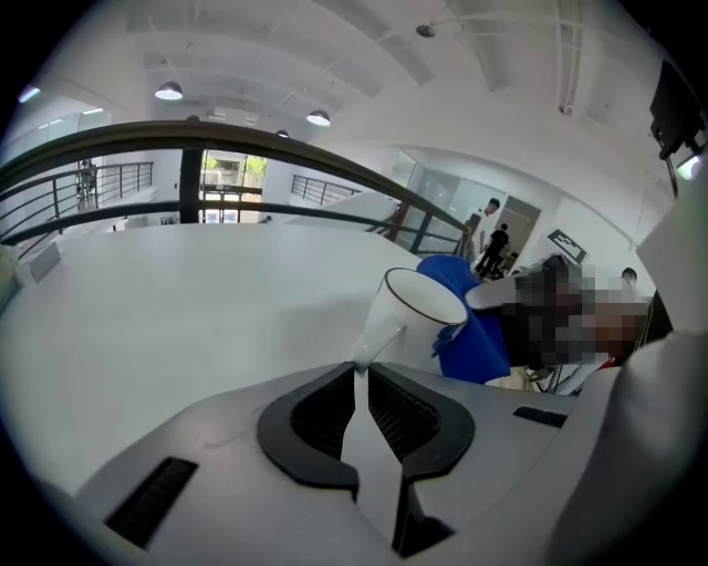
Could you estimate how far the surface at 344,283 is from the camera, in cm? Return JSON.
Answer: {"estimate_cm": 31.9}
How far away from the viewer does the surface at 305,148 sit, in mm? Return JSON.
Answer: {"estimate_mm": 480}
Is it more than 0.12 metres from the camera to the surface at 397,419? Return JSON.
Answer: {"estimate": false}
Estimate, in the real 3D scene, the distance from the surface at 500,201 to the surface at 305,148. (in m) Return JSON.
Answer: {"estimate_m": 4.973}
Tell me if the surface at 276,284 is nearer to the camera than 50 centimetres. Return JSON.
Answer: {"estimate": true}
